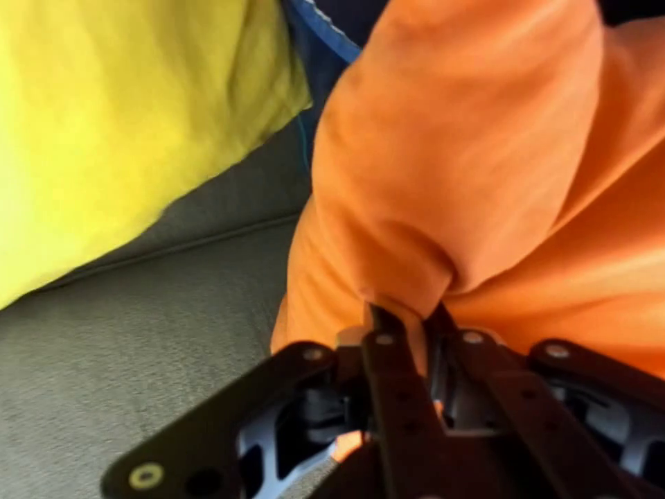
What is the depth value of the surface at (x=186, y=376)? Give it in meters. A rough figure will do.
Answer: 0.43
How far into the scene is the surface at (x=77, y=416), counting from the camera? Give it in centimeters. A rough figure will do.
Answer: 41
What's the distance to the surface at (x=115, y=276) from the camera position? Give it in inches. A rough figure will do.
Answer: 19
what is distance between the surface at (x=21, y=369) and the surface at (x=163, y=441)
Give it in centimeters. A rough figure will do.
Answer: 42
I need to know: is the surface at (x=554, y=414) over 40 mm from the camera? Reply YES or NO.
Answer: YES
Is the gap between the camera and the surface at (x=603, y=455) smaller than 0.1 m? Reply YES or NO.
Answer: YES
